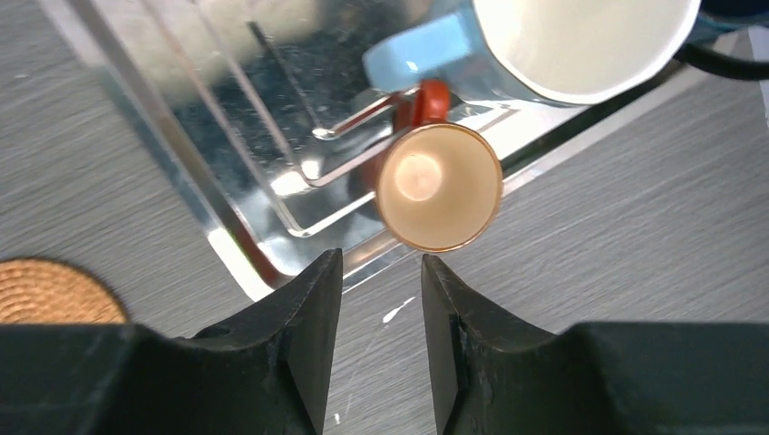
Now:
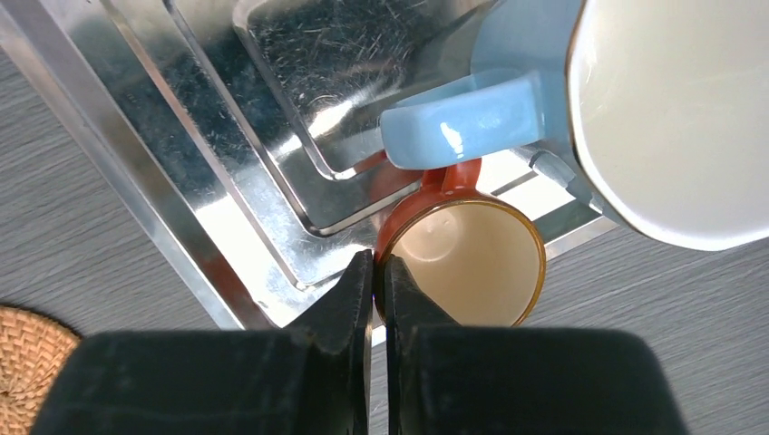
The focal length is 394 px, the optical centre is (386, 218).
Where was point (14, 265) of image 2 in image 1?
[52, 222]
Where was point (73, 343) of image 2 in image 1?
[99, 292]
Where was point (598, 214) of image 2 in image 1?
[540, 159]
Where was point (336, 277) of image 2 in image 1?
[329, 223]
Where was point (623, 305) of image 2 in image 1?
[571, 241]
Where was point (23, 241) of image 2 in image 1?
[61, 200]
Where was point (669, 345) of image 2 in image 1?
[615, 276]
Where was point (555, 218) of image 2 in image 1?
[506, 165]
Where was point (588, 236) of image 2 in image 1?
[534, 177]
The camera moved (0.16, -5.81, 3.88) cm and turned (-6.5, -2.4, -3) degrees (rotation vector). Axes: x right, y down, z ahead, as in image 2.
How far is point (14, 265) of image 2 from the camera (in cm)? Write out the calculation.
In image 1: (52, 222)
Lens distortion: small
Corrected for the turn = (52, 222) rotated by (6.5, 2.4, 3) degrees = (78, 161)
Disparity in y = 161 − 265 = -104 px
Pixels from centre = 161 − 218 = -57 px
Depth = (focal length × move down − pixels from centre × move ahead) / disparity = (394 × (-5.81) − (-57) × 3.88) / (-104) = (-2289.14 − (-221.16)) / (-104) = -2067.98 / (-104) = 19.9 cm
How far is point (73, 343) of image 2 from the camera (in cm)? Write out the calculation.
In image 1: (99, 292)
Lens distortion: small
Corrected for the turn = (99, 292) rotated by (6.5, 2.4, 3) degrees = (125, 231)
Disparity in y = 231 − 343 = -112 px
Pixels from centre = 231 − 218 = 13 px
Depth = (focal length × move down − pixels from centre × move ahead) / disparity = (394 × (-5.81) − 13 × 3.88) / (-112) = (-2289.14 − 50.44) / (-112) = -2339.58 / (-112) = 20.9 cm
